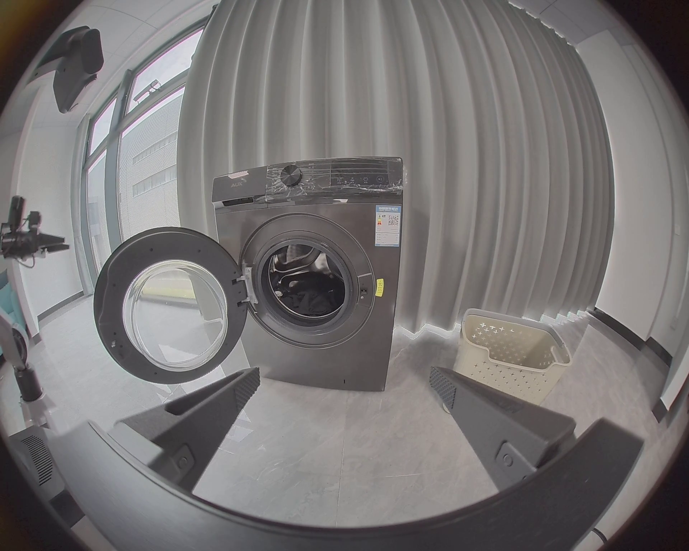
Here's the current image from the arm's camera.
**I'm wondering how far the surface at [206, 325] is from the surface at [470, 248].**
They're about 175.6cm apart.

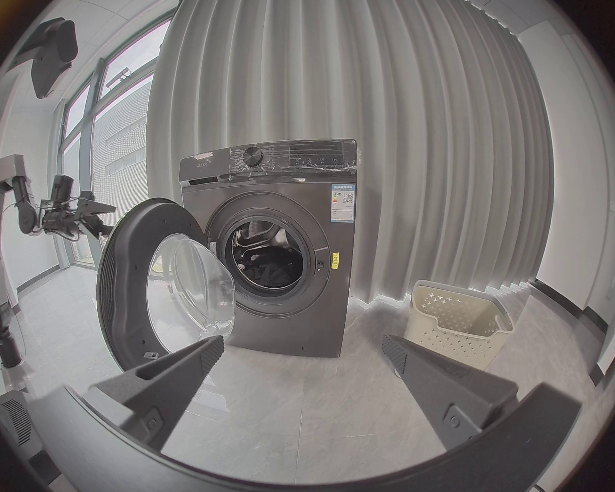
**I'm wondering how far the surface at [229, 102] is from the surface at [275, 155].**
They're about 68.3cm apart.

